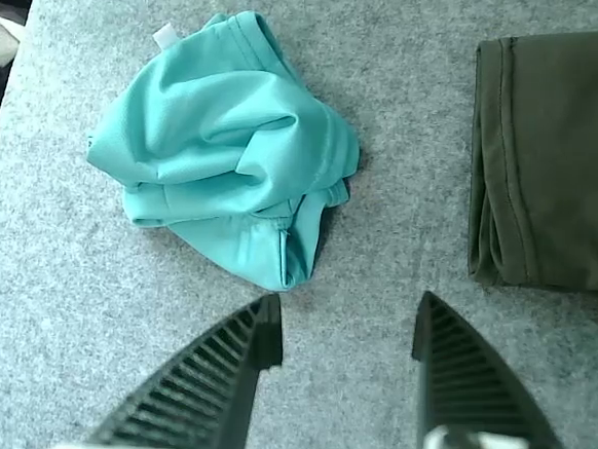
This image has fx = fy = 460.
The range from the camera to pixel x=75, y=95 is 0.39 m.
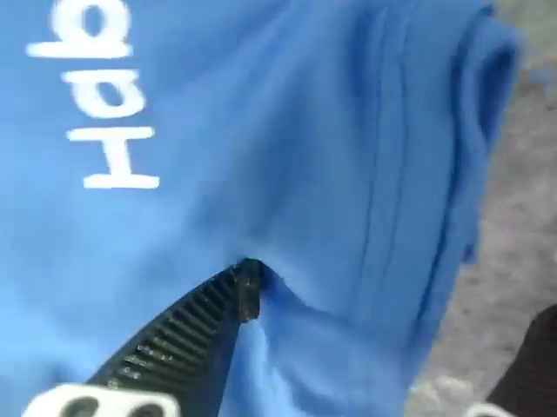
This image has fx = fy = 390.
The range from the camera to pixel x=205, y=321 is 0.10 m.
